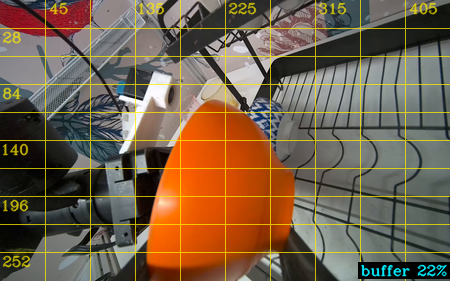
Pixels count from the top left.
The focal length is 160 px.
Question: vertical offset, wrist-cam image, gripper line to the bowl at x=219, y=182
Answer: up: 1.7 inches

